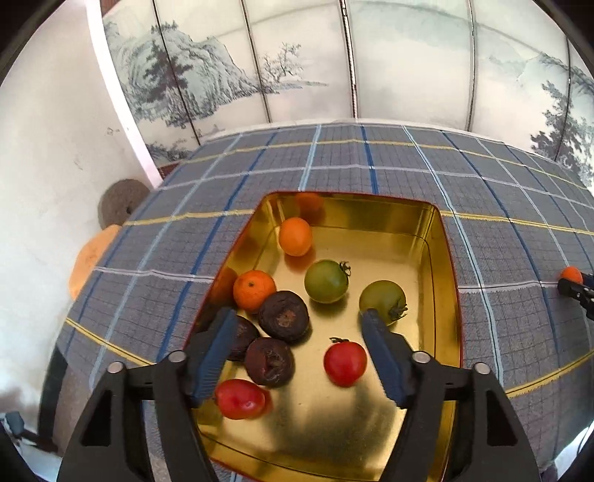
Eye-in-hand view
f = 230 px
**Question:** is the dark purple fruit at [284, 314] closer than 9 inches to the camera
[A] No
[B] Yes
**Answer:** B

**Question:** What is the true 3D distance from the grey stone disc at [120, 201] to the dark purple fruit at [284, 314]?
[A] 62.4 inches
[B] 124.3 inches
[C] 31.3 inches
[D] 15.7 inches
**Answer:** A

**Question:** Is the separation between the spot at pixel [346, 200] and the camera under 5.8 inches?
[A] Yes
[B] No
**Answer:** B

**Question:** Need depth of the gold tin at [447, 261] from the camera.
[A] 10.3 inches
[B] 5.9 inches
**Answer:** B

**Question:** Could you figure out which of the grey stone disc at [120, 201] and the spot at pixel [259, 368] is farther away?
[A] the spot at pixel [259, 368]
[B] the grey stone disc at [120, 201]
**Answer:** B

**Question:** Please report the distance between the lens and the spot at pixel [424, 138].
[A] 15.7 inches
[B] 8.7 inches
**Answer:** A

**Question:** Tell me the distance from the viewpoint to the spot at pixel [279, 157].
[A] 15.7 inches
[B] 33.6 inches
**Answer:** A

